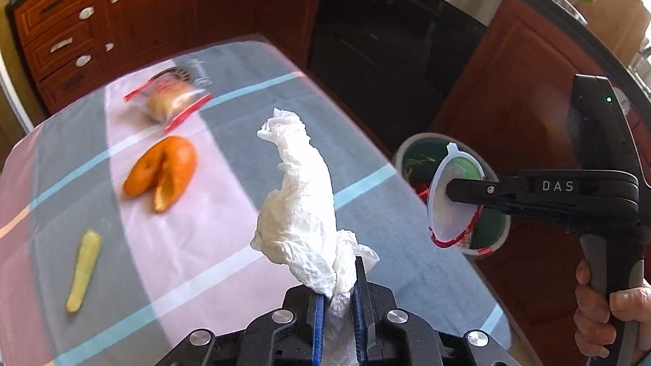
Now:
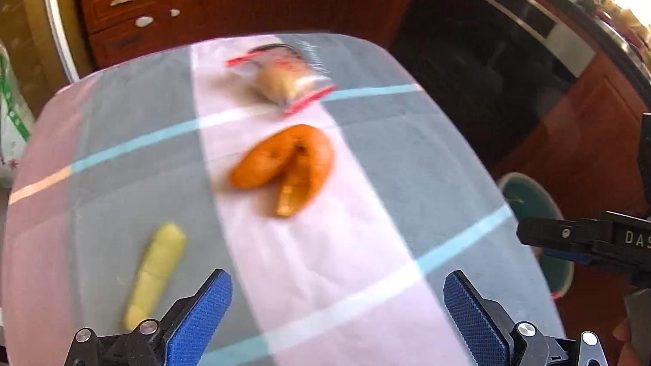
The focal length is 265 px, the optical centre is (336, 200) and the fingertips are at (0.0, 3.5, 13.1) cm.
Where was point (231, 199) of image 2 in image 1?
[128, 205]
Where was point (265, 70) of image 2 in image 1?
[150, 97]
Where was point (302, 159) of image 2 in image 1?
[165, 164]
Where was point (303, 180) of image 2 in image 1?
[167, 180]
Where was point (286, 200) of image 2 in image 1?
[160, 198]
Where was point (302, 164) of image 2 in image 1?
[165, 168]
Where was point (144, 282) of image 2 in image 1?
[77, 277]
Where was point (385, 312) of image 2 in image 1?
[242, 278]
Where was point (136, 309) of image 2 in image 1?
[74, 296]
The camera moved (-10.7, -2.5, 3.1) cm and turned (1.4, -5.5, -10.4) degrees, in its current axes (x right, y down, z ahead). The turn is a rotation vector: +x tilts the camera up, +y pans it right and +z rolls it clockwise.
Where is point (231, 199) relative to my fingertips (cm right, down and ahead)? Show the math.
Same point in image 1: (128, 205)
Lens distortion: too large to triangulate
Depth ~ 20.0 cm
Right of the camera ~ -8.4 cm
Down from the camera ~ -0.1 cm
From the fingertips = (right, down, depth) - fingertips = (-8.4, -0.1, 20.0) - (0.0, 3.5, 13.1) = (-8.4, -3.6, 6.9) cm
Would the fingertips close on that exact spot? no
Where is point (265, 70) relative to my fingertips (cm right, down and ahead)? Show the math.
Same point in image 1: (150, 97)
Lens distortion: too large to triangulate
Depth ~ 24.3 cm
Right of the camera ~ -7.4 cm
Down from the camera ~ -13.5 cm
From the fingertips = (right, down, depth) - fingertips = (-7.4, -13.5, 24.3) - (0.0, 3.5, 13.1) = (-7.4, -17.0, 11.2) cm
Would the fingertips close on that exact spot? no
